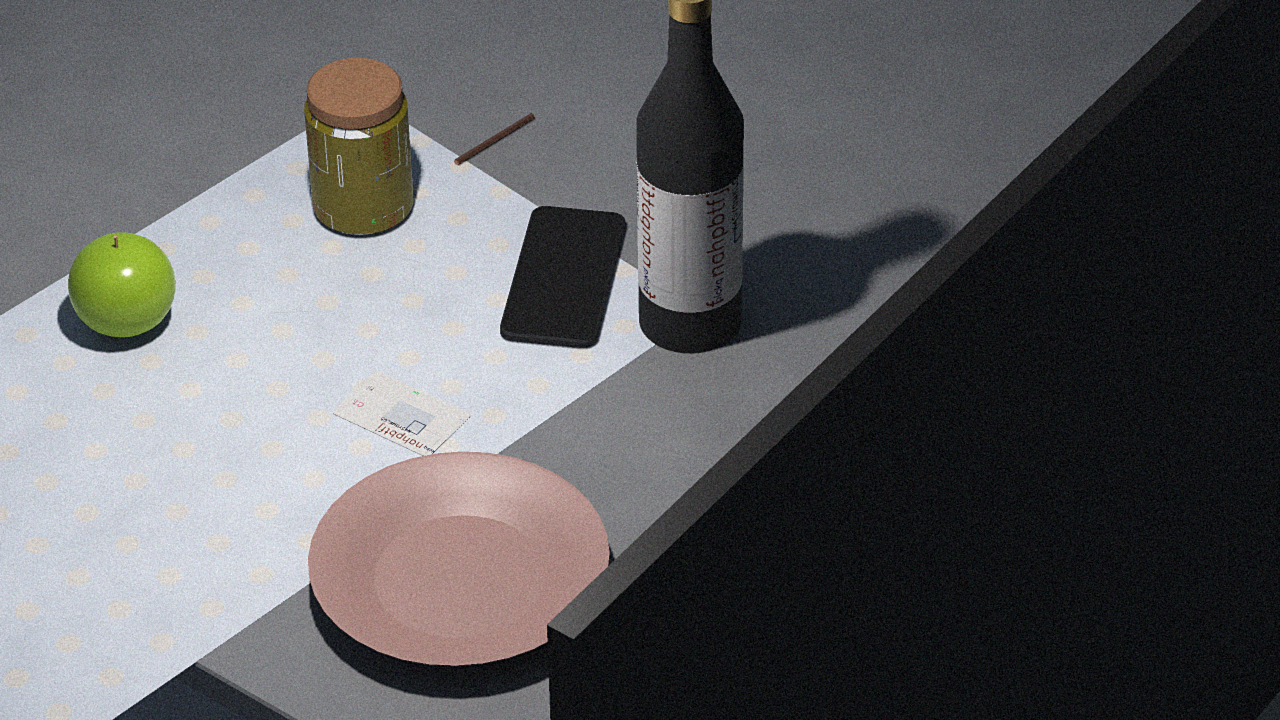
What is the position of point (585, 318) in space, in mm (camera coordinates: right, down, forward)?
(-40, -31, 2809)

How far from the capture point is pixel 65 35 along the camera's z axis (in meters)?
3.08

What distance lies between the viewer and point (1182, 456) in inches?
118.41

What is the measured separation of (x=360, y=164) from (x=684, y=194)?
0.28 metres

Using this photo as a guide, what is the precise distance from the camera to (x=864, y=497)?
2.52 meters

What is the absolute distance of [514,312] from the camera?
281.5cm

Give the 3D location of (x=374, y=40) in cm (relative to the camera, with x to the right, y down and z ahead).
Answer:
(-21.4, -25.7, 307.5)

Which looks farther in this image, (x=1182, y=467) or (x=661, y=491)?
(x=1182, y=467)

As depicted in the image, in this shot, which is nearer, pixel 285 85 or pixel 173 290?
pixel 173 290

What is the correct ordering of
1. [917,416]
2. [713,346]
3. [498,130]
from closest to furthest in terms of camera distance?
[917,416]
[713,346]
[498,130]

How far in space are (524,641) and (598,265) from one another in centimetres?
39.8

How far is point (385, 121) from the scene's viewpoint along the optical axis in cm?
283.2

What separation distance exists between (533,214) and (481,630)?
432 mm

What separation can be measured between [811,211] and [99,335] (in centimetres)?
54.6

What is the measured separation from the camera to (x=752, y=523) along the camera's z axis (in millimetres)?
2393

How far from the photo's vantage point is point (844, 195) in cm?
292.5

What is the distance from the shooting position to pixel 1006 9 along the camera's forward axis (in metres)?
3.10
